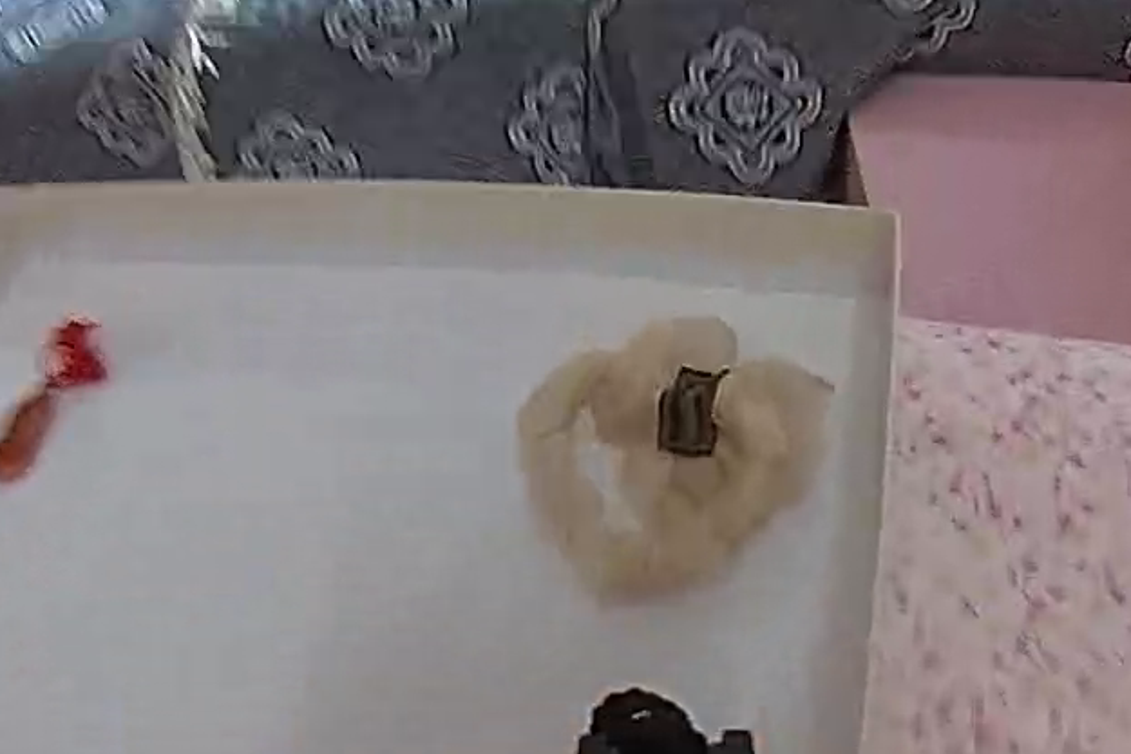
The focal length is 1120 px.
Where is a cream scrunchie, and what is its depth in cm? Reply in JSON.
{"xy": [699, 505], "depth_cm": 26.7}
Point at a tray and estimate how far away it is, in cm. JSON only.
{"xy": [216, 686], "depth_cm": 25.7}
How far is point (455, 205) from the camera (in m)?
0.328
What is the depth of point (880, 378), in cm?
28.9
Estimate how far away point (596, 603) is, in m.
0.265
